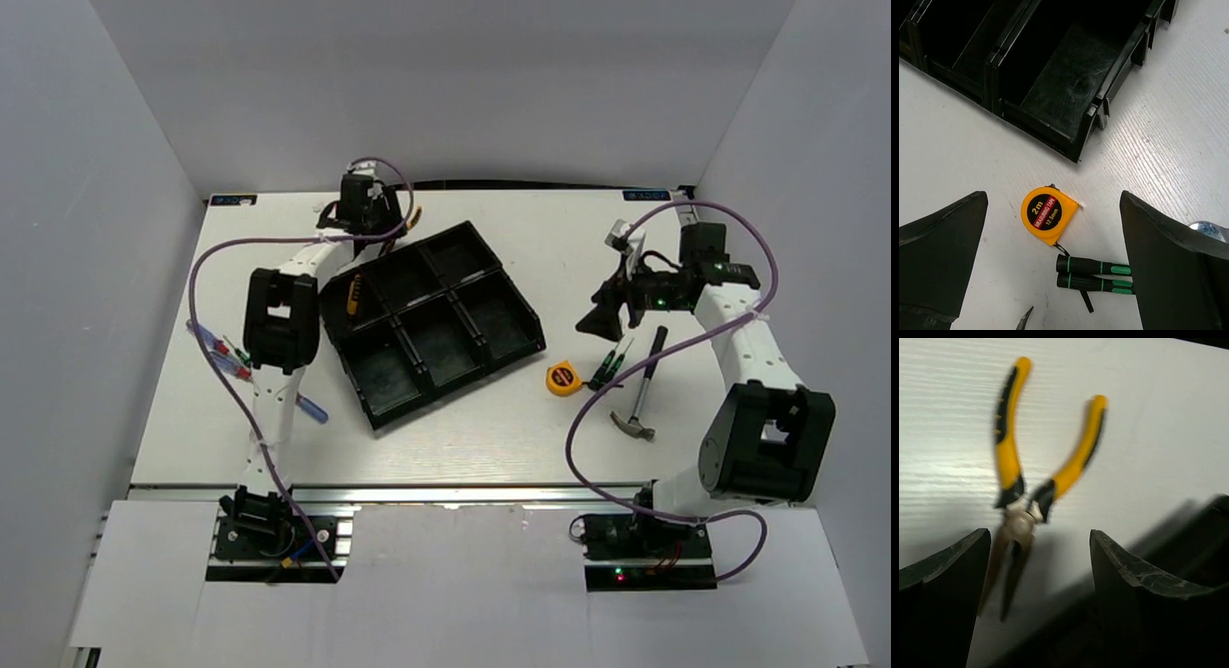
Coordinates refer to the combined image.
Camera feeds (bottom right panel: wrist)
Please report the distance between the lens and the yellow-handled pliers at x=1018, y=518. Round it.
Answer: 17 cm
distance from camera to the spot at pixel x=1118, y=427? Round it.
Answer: 21 cm
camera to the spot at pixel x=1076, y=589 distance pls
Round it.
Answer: 19 cm
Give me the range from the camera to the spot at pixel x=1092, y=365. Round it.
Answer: 20 cm
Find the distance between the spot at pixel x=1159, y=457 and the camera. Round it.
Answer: 22 cm
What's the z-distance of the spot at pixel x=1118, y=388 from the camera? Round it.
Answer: 21 cm
